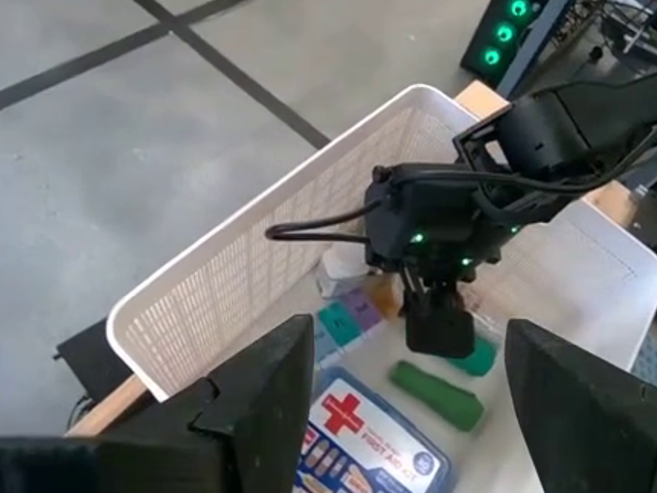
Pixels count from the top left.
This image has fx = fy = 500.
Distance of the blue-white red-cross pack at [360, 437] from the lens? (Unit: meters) 0.46 meters
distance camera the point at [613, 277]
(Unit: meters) 0.43 meters
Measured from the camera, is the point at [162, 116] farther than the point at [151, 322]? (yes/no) Yes
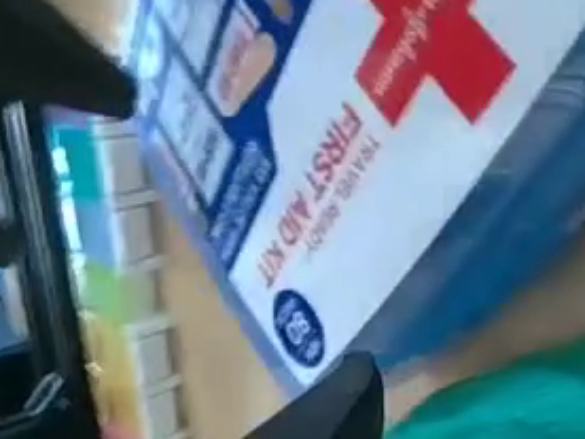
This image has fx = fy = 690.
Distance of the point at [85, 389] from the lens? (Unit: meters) 0.48 meters
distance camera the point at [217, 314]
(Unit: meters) 0.33 meters
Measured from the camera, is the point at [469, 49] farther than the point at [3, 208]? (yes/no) No
